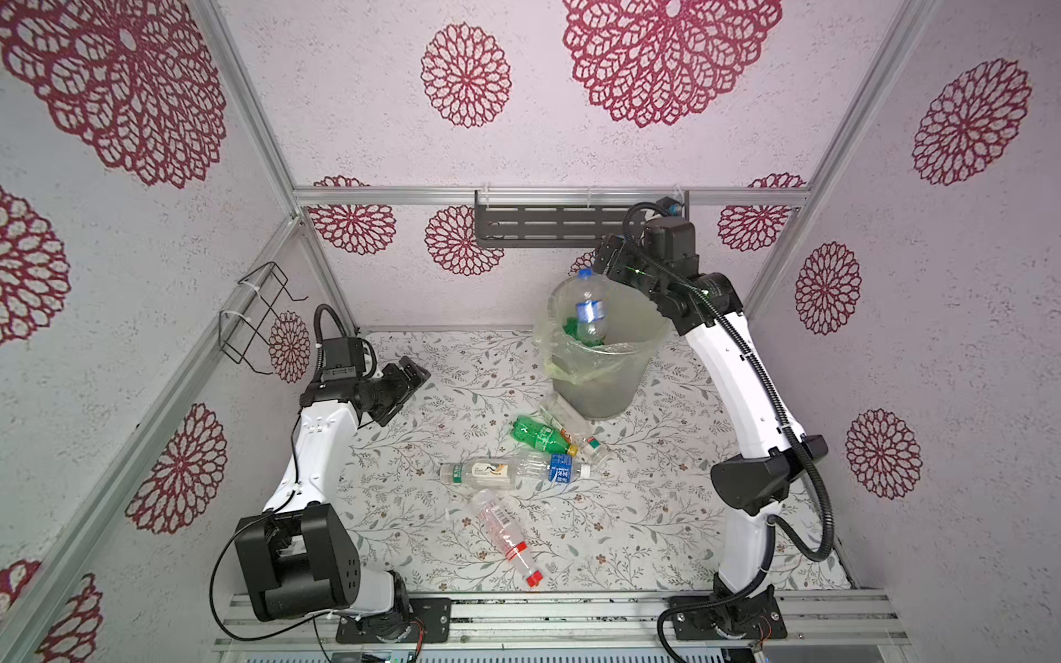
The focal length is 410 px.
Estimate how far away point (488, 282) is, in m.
1.157
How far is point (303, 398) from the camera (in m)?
0.579
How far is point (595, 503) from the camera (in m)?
0.899
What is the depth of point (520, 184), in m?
0.943
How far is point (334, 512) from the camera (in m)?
0.443
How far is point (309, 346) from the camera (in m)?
1.060
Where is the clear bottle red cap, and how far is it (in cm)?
(506, 532), 80.8 cm
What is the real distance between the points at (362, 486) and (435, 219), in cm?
65.3
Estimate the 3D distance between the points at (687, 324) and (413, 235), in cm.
76.4
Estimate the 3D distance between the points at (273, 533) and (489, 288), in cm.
84.2
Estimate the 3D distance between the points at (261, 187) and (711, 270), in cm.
110.8
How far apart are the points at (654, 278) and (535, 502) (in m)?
0.549
